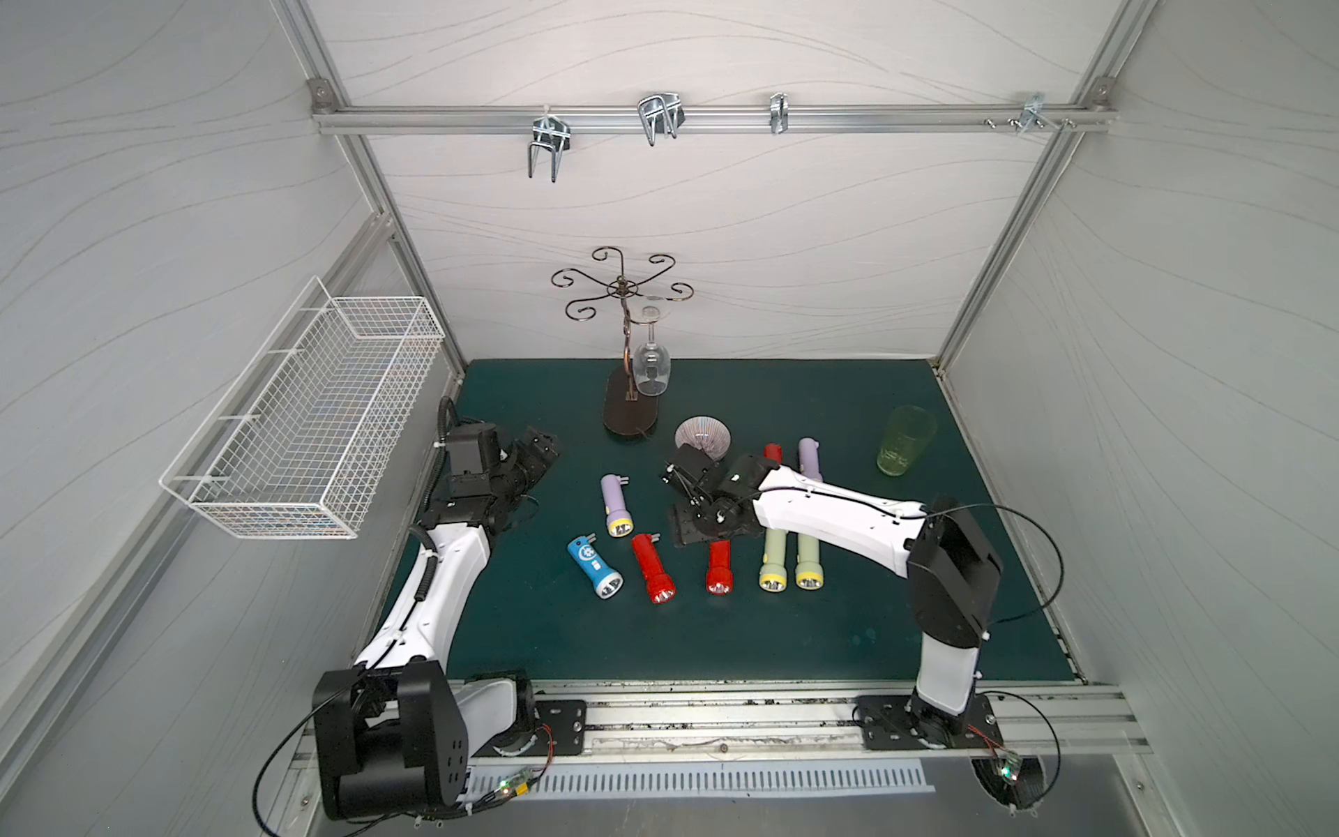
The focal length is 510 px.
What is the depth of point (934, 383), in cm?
122.4
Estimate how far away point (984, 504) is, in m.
1.008
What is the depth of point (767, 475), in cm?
60.8
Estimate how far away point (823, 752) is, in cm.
73.8
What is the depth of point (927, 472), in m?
1.047
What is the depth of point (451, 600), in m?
0.497
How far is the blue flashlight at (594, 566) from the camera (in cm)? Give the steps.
Real span ~ 12.2 cm
Opposite edges: (576, 536), (613, 595)
Span in pixels = sqrt((613 - 576)**2 + (595 - 536)**2) = 70 px
Depth = focal length * real span / span in pixels = 510 * 12.2 / 70 = 88.9 cm
